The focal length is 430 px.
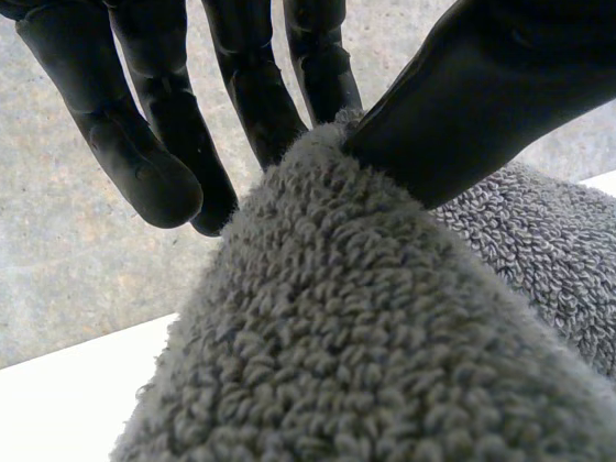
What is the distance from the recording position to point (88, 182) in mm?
558

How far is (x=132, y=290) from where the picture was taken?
597 mm

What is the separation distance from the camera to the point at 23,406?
447mm

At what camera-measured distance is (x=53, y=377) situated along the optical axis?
496 millimetres

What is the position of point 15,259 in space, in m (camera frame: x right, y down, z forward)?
(-0.380, 0.036, 0.545)

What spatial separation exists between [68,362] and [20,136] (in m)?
0.29

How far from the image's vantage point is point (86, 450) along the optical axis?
35.4 centimetres

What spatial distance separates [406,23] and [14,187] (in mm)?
597

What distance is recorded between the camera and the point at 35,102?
52.6 centimetres

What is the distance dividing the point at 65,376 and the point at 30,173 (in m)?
0.26

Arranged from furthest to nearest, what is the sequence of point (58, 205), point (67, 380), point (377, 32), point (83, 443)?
point (377, 32) > point (58, 205) > point (67, 380) > point (83, 443)

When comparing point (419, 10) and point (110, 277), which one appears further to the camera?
point (419, 10)

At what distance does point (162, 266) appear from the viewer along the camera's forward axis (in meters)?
0.60

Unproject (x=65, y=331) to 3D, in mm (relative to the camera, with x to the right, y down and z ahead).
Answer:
(-333, 138, 577)

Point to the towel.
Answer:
(382,353)

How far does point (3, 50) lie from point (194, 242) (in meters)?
0.33

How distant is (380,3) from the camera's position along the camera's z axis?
645 millimetres

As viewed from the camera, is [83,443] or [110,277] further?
[110,277]
